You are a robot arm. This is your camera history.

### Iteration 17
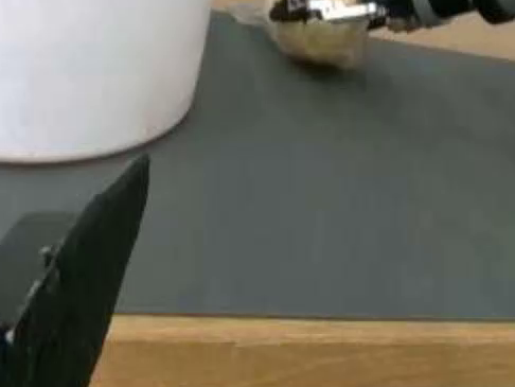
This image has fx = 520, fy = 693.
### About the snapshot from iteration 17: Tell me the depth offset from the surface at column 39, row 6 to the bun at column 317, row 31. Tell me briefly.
About 19.4 centimeters further away.

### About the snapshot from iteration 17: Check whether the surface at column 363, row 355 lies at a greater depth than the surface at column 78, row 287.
Yes


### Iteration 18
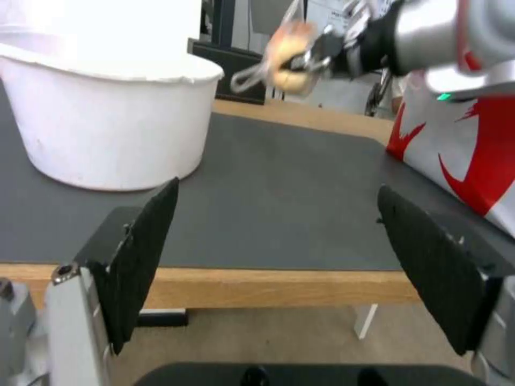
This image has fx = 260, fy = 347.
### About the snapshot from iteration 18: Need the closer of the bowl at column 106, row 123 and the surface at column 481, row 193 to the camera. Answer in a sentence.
I'd say the bowl at column 106, row 123.


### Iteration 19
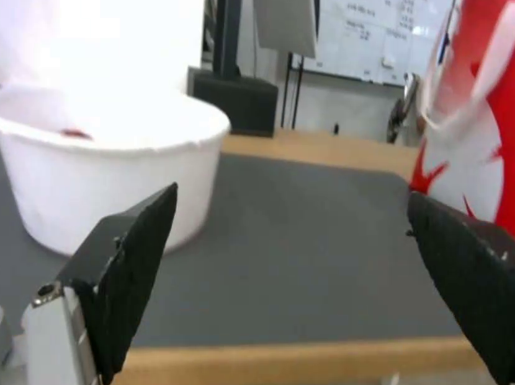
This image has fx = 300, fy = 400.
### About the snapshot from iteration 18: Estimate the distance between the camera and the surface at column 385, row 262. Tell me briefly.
26.4 centimeters or so.

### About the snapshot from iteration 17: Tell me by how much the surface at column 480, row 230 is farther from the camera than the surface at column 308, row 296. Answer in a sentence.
Depth difference is 5.6 centimeters.

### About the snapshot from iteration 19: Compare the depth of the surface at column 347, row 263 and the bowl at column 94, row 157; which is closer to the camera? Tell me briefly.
The bowl at column 94, row 157, it seems.

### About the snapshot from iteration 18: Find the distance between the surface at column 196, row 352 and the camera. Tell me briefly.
110.7 centimeters.

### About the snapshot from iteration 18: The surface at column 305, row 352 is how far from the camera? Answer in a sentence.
Its depth is about 120.3 centimeters.

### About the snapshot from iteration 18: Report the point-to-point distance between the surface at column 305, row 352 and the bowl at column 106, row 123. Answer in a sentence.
They're about 119.7 centimeters apart.

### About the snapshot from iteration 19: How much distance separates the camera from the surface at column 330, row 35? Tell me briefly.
Roughly 292.4 centimeters from the viewpoint.

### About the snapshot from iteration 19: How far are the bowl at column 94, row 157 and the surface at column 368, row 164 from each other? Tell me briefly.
roughly 59.9 centimeters

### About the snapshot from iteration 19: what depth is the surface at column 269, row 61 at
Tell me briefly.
Approximately 299.6 centimeters.

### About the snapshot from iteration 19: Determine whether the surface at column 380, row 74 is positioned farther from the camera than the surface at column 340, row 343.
Yes

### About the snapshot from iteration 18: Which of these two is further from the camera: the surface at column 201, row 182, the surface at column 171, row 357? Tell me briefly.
The surface at column 171, row 357.

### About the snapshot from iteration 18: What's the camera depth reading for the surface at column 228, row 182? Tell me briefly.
About 32.9 centimeters from the camera.

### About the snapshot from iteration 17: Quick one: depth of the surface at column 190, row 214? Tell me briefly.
About 26.4 centimeters from the camera.

